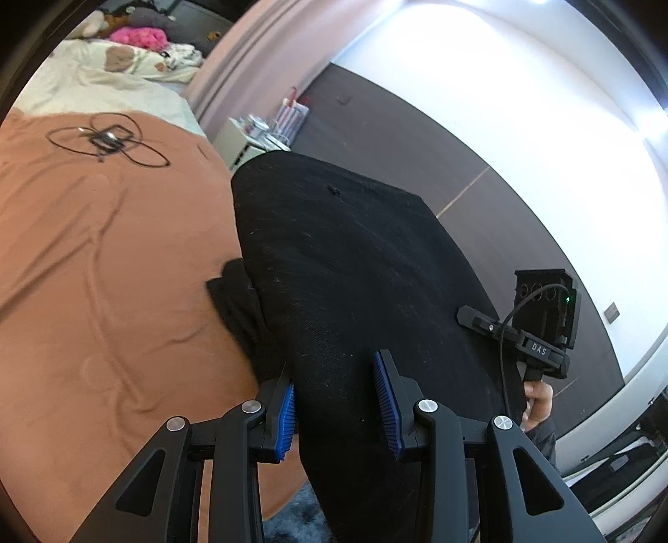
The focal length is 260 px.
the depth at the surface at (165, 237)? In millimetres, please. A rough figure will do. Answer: around 353 millimetres
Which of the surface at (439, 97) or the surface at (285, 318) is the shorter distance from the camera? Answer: the surface at (285, 318)
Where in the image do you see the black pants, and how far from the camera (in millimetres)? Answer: (354, 272), 155 millimetres
